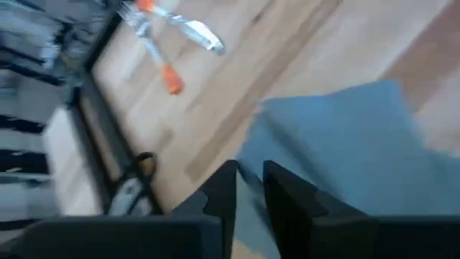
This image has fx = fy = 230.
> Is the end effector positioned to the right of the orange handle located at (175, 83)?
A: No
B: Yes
B
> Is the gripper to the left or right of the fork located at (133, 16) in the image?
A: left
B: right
B
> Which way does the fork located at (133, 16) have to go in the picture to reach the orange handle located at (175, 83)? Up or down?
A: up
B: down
B
